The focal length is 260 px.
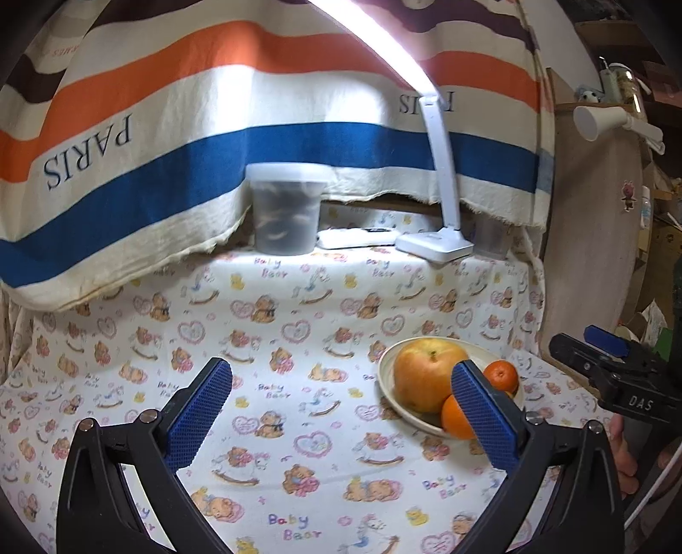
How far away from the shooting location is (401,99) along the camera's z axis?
343mm

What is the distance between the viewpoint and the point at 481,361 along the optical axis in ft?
1.11

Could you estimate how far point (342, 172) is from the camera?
328 millimetres

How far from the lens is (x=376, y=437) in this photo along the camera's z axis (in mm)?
229

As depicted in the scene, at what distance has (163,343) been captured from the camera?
270 millimetres

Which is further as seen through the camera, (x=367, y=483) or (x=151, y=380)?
(x=151, y=380)

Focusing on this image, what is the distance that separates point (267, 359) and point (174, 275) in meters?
0.15

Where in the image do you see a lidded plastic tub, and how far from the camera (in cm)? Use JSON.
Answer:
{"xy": [285, 212], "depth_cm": 28.3}

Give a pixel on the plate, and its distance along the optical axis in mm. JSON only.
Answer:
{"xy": [385, 362], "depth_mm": 321}

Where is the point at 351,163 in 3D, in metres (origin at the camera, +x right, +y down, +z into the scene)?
(0.016, -0.160, 0.321)

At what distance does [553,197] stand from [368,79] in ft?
1.31

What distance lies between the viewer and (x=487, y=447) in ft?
0.22

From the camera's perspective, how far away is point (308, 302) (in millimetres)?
309

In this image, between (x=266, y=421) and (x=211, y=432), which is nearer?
(x=211, y=432)

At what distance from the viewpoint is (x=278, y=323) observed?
0.31 metres

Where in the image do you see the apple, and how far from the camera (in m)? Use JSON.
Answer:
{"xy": [426, 375], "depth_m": 0.227}

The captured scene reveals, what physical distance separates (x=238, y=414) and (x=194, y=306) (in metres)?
0.13

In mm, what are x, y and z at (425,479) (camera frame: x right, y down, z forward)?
(76, 174, 176)

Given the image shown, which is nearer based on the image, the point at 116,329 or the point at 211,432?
the point at 211,432

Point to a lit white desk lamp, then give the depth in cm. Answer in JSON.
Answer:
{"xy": [435, 245], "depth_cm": 33.5}

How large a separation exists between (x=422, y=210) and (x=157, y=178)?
444mm
